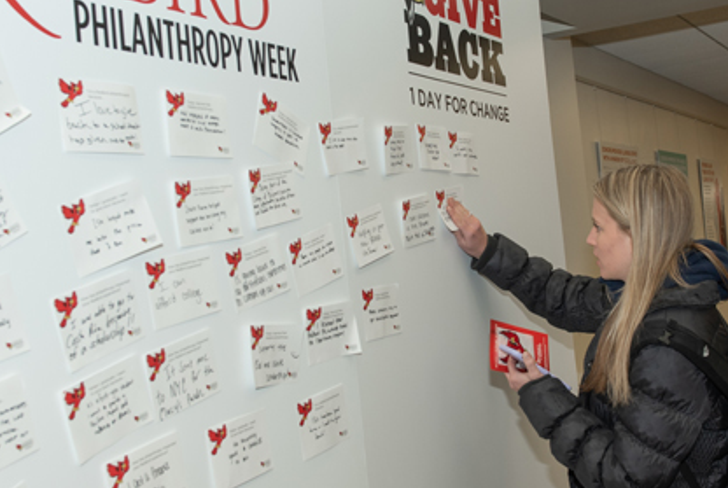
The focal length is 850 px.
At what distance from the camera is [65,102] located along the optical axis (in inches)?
45.5

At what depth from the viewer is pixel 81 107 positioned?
1.18 meters

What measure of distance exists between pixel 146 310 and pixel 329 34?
2.35 feet

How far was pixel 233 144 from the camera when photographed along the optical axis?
144 centimetres

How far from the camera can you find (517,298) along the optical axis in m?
2.28

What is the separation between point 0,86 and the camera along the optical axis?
1.08 meters

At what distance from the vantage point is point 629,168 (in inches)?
73.7

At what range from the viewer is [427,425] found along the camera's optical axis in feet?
6.25

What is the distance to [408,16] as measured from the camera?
76.6 inches

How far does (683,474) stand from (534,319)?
804 mm

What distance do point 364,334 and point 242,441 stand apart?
1.30 ft

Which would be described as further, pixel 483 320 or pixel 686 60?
pixel 686 60

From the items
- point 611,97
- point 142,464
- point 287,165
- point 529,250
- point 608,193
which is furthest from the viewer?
point 611,97

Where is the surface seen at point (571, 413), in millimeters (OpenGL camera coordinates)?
(431, -352, -1754)

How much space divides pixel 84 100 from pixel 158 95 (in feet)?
0.46

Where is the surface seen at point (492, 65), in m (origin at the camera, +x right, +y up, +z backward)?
(0.35, 0.48, -2.28)

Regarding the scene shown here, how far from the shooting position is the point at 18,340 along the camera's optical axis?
1.07 m

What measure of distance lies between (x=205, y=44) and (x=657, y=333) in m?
0.99

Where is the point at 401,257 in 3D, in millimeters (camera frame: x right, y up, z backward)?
(83, -30, -1864)

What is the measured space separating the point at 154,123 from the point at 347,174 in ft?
1.67

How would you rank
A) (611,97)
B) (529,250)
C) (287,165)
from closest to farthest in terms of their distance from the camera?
(287,165), (529,250), (611,97)

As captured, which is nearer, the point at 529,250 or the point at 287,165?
the point at 287,165

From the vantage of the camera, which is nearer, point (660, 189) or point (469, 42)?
point (660, 189)
